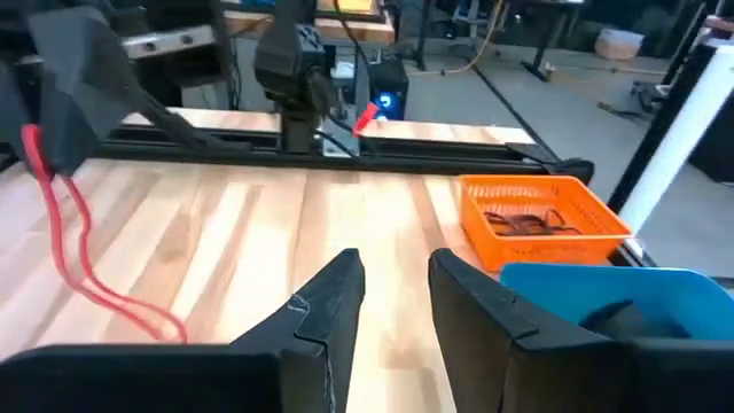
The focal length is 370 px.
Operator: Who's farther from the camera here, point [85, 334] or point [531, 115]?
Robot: Point [531, 115]
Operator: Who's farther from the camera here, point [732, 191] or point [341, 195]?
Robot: Point [732, 191]
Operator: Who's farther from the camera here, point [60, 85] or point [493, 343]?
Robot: Point [60, 85]
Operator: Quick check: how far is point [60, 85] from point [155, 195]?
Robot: 32 cm
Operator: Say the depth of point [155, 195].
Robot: 44 cm
